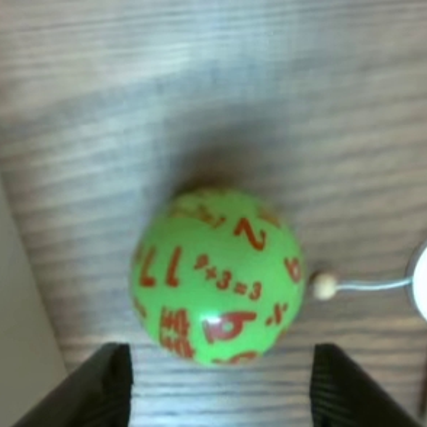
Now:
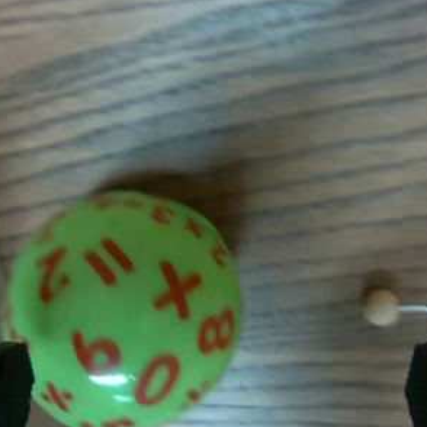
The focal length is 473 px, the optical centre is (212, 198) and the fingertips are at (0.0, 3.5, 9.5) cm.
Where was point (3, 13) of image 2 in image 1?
[39, 59]
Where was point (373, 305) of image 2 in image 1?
[318, 285]
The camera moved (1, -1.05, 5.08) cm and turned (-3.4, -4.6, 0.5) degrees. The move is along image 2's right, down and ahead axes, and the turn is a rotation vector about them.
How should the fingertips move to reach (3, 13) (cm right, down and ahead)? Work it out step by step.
Same point in image 1: (39, 59)
Lens distortion: small
Without the rotation = (39, 59) rotated by (3.4, 4.6, -0.5) degrees = (77, 33)
Disparity in x = 77 - 3 = 74 px
Pixels from centre = 77 - 212 = -135 px
Depth = (focal length · move right - pixels from centre · move ahead) / disparity = (473 · 1 - (-135) · 5.08) / 74 = (473 - (-685.8)) / 74 = 1158.8 / 74 = 15.7 cm
Right of the camera = (x - centre x) · depth / focal length = (3 - 212) · 15.7 / 473 = -6.9 cm
Down from the camera = (y - centre y) · depth / focal length = (13 - 198) · 15.7 / 473 = -6.1 cm
Offset = (right, down, depth) - fingertips = (-6.9, -6.1, 15.7) - (0.0, 3.5, 9.5) = (-6.9, -9.6, 6.2) cm
If I closed now, would that point be between the fingertips? no
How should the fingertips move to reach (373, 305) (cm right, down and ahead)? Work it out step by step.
Same point in image 1: (318, 285)
Lens distortion: small
Without the rotation = (318, 285) rotated by (3.4, 4.6, -0.5) degrees = (358, 257)
Disparity in y = 257 - 305 = -48 px
Pixels from centre = 257 - 198 = 59 px
Depth = (focal length · move down - pixels from centre · move ahead) / disparity = (473 · (-1.05) - 59 · 5.08) / (-48) = (-496.65 - 299.72) / (-48) = -796.37 / (-48) = 16.6 cm
Right of the camera = (x - centre x) · depth / focal length = (373 - 212) · 16.6 / 473 = 5.7 cm
Down from the camera = (y - centre y) · depth / focal length = (305 - 198) · 16.6 / 473 = 3.8 cm
Offset = (right, down, depth) - fingertips = (5.7, 3.8, 16.6) - (0.0, 3.5, 9.5) = (5.7, 0.3, 7.1) cm
If I closed now, would that point be between the fingertips? no
